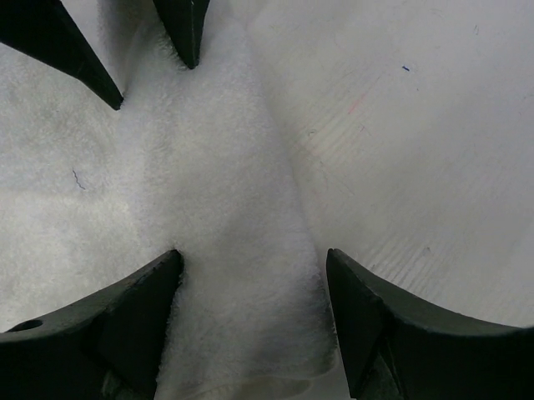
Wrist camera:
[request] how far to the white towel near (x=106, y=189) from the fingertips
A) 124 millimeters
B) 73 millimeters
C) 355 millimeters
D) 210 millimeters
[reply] B)
